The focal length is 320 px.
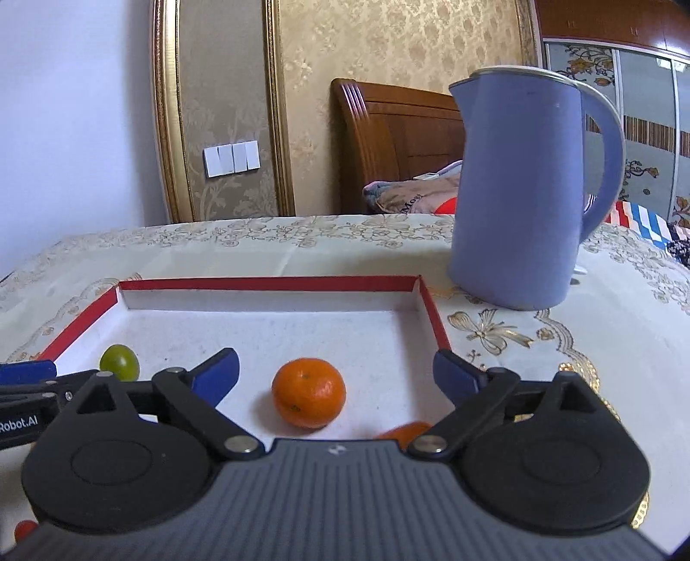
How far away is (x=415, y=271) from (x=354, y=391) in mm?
198

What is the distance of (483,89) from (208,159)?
0.822 metres

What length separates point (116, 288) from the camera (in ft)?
0.959

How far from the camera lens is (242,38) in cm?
77.9

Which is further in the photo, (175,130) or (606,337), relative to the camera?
(175,130)

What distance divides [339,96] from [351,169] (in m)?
0.284

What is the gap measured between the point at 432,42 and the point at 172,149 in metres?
1.382

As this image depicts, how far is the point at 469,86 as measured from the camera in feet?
0.850

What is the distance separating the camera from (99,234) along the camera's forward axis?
2.057 feet

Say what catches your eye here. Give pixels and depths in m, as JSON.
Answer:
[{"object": "blue kettle", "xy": [522, 194], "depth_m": 0.254}, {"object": "green fruit", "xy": [119, 362], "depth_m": 0.197}, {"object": "orange", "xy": [308, 392], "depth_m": 0.172}]

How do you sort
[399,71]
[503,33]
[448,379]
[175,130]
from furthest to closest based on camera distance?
[503,33]
[399,71]
[175,130]
[448,379]

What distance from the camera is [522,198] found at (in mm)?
254

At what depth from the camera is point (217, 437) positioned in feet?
0.190

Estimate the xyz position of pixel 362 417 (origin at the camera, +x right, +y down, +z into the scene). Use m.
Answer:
(0.016, 0.090, 0.188)

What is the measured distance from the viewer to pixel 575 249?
27.1 centimetres

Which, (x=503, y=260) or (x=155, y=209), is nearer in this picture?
(x=503, y=260)

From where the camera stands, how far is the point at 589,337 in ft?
0.741

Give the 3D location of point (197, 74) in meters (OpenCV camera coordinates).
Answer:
(-0.409, -0.587, 0.750)
